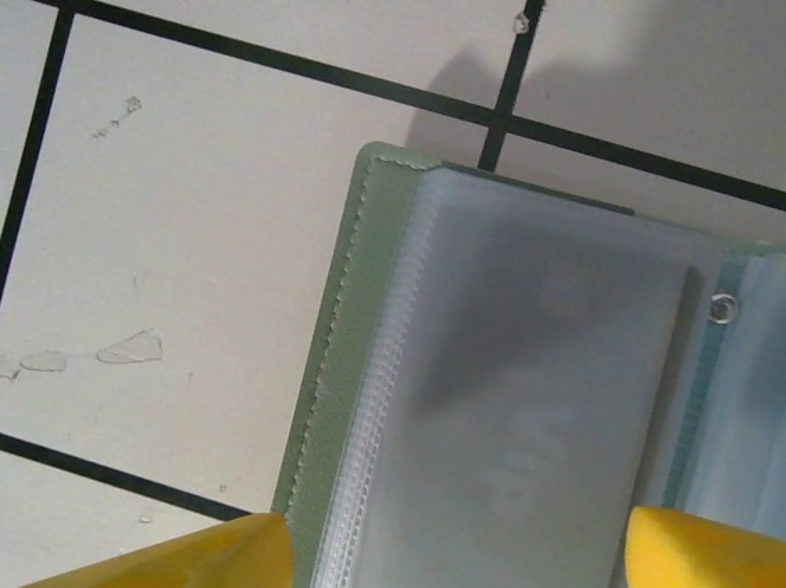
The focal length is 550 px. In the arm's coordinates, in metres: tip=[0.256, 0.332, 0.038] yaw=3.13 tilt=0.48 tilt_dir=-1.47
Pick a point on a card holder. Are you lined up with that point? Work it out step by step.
Card holder: at (340, 402)
Where the gripper would land: (460, 511)
Error right in the image ≈ -0.024 m
Error up in the image ≈ 0.022 m
Image right, in the arm's axes = (cos(yaw), sin(yaw)) = (cos(3.13), sin(3.13)) = (-1.000, 0.012)
Image up, in the arm's axes = (-sin(yaw), cos(yaw)) = (-0.012, -1.000)
Move = error right × image right + error up × image up = -0.024 × (-1.000, 0.012) + 0.022 × (-0.012, -1.000) = (0.024, -0.022) m
Target = tip + move = (0.256, 0.332) + (0.024, -0.022) = (0.280, 0.310) m
Length of the move = √(0.024² + (-0.022)²) = 0.033 m
Lined up (within 0.02 m)? 0.033 ≥ 0.02, so no
